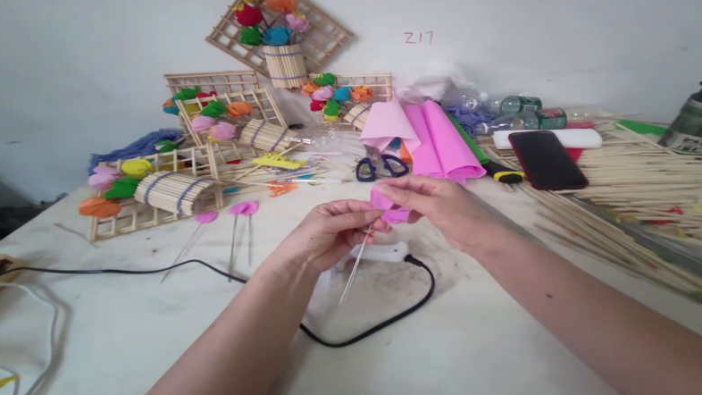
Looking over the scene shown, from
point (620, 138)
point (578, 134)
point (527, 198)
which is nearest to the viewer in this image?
point (527, 198)

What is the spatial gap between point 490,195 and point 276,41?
21.47 inches

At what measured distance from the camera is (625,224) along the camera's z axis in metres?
0.37

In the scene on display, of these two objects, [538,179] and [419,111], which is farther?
[419,111]

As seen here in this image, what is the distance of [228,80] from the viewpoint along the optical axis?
59.2cm

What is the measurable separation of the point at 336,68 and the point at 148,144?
522 millimetres

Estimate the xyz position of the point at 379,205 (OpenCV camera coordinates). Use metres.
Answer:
(0.029, 0.010, 0.292)

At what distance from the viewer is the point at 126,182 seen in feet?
1.52

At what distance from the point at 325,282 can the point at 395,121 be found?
37.3cm

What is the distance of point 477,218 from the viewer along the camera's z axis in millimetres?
241

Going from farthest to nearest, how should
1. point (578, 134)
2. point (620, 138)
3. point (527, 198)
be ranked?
point (620, 138) > point (578, 134) > point (527, 198)

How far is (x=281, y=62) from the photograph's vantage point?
1.744 feet

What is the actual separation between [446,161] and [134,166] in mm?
545

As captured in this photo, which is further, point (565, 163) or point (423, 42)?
point (423, 42)

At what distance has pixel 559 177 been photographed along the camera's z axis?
1.427ft

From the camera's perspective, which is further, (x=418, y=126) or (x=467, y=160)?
(x=418, y=126)

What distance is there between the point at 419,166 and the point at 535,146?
0.728 feet

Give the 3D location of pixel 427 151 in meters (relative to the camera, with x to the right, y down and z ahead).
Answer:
(0.140, -0.110, 0.496)

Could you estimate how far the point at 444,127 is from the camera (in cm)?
52.7

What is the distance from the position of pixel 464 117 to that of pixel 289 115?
1.437 ft

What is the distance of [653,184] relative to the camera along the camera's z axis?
403mm

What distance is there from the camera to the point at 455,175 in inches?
18.10

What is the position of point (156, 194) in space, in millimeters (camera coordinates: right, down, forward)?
(-304, -7, 462)
